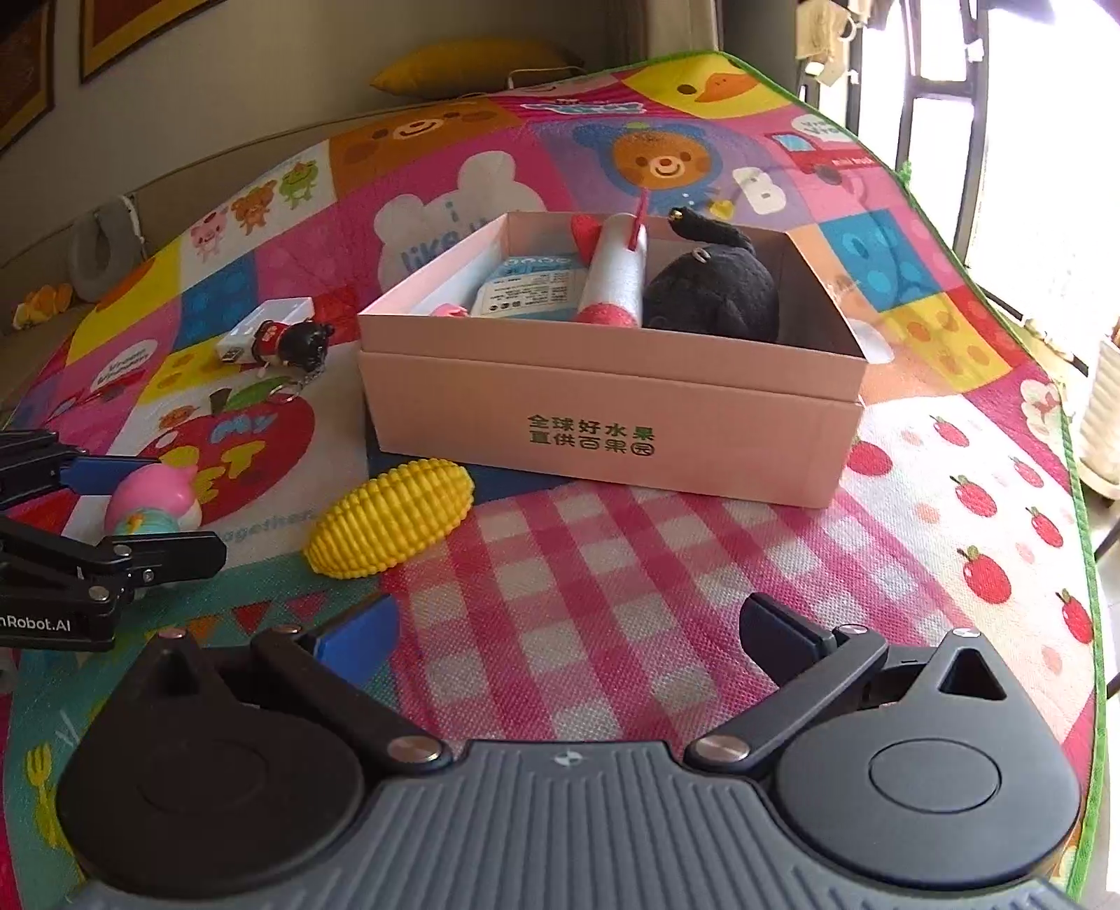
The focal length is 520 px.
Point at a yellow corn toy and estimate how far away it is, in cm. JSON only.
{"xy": [410, 507], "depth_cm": 16.7}
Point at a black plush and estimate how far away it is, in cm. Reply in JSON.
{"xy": [717, 289], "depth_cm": 22.2}
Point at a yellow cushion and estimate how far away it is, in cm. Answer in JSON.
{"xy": [453, 68], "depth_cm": 78.6}
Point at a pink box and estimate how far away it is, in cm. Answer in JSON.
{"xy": [573, 400], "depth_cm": 19.3}
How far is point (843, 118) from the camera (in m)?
2.494
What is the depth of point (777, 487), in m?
0.196
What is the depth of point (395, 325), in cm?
18.8
